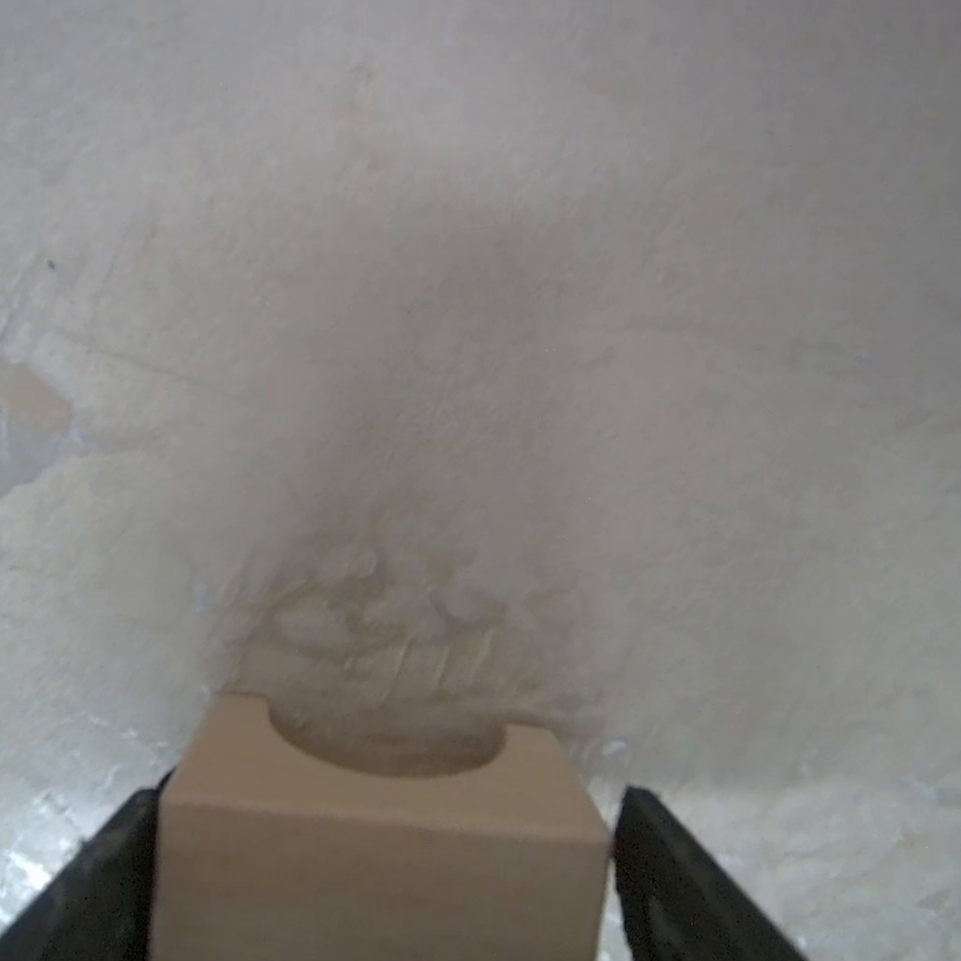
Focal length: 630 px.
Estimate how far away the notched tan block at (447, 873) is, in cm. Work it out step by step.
True span ~ 5.7 cm
Edge pixels: (158, 851), (605, 885)
Apparent span = sqrt((605 - 158)**2 + (885 - 851)**2) = 448 px
Depth = focal length * true span / apparent span = 630 * 5.7 / 448 = 8.0 cm
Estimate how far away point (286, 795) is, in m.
0.083
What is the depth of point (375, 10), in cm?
10.0
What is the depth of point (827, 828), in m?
0.116
